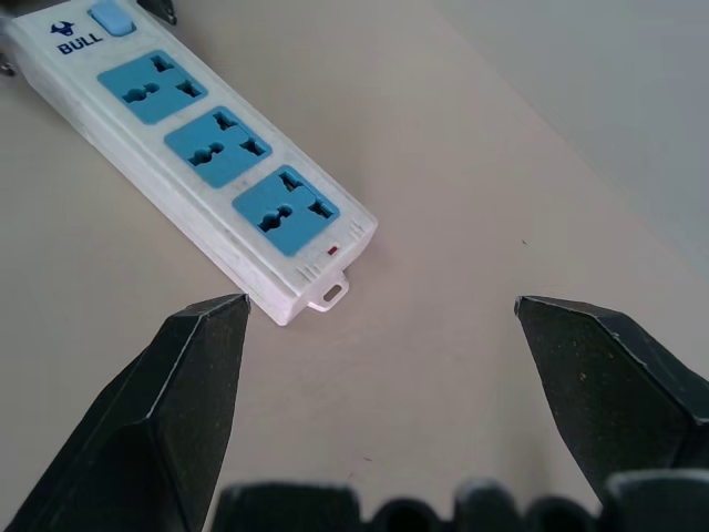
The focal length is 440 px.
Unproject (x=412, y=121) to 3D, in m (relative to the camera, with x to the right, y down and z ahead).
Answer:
(0.041, -0.092, 0.280)

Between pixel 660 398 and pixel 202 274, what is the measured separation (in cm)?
17.4

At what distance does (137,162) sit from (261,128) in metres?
0.054

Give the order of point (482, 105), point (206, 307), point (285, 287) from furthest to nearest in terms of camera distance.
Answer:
point (482, 105) > point (285, 287) > point (206, 307)

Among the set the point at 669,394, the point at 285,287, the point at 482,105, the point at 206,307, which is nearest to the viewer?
the point at 669,394

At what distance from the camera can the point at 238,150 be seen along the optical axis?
0.606 feet

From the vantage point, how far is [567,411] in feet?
0.270

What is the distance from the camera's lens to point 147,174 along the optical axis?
0.178 m

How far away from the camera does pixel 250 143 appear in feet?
0.630

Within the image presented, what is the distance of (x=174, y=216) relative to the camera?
18.9 centimetres

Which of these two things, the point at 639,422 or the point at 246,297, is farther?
the point at 246,297

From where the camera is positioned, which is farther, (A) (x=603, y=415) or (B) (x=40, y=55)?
(B) (x=40, y=55)

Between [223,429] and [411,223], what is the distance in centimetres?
17.9

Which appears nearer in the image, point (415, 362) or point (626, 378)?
point (626, 378)

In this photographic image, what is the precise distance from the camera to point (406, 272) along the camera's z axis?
228 millimetres

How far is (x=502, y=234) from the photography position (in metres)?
0.261

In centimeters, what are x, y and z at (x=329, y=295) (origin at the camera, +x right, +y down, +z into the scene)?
(-0.9, 1.4, 20.8)

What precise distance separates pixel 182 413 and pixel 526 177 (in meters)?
0.280

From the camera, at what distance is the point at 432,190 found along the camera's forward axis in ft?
0.849

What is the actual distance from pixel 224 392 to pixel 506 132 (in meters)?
0.284

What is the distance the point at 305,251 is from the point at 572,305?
0.109m

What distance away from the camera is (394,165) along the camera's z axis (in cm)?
25.8

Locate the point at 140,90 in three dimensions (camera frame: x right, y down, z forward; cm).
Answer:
(-8.8, -7.4, 18.4)
